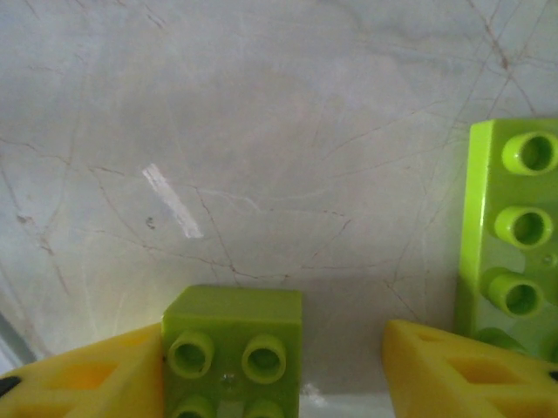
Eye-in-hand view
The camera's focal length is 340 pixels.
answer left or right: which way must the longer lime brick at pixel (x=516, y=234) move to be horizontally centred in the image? Left
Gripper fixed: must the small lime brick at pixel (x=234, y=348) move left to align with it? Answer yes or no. No
